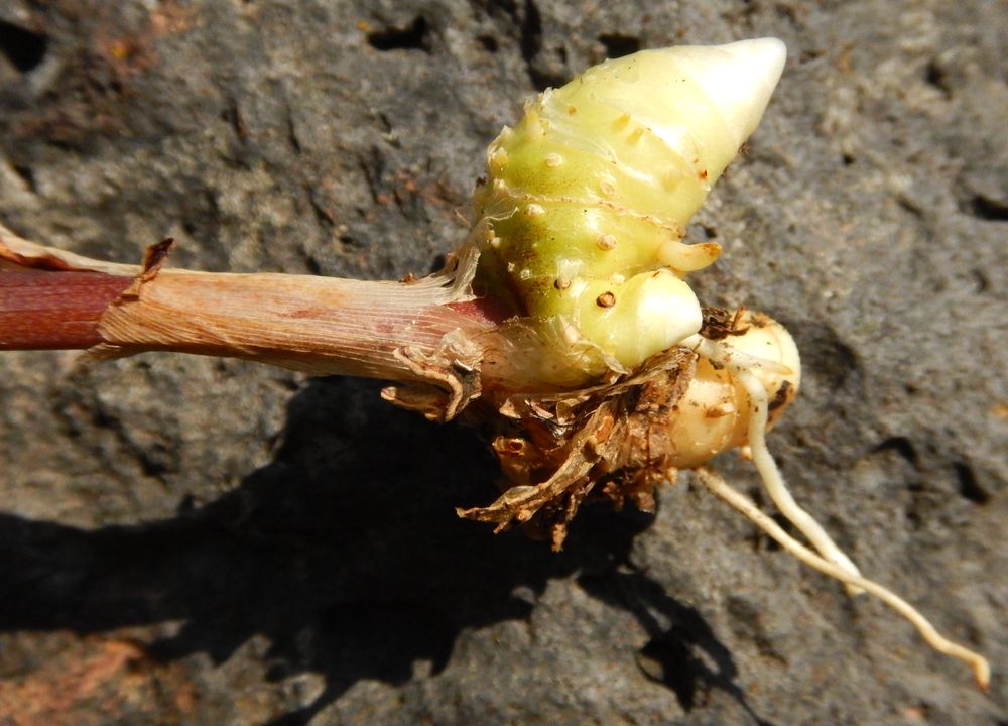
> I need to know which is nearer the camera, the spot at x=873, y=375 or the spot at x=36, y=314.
The spot at x=36, y=314, I think.
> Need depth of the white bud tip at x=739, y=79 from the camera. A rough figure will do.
Looks like 3 inches.
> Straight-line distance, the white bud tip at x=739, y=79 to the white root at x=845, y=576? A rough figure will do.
Straight line: 2 inches.
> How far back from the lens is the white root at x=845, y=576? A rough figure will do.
It's about 3 inches away.
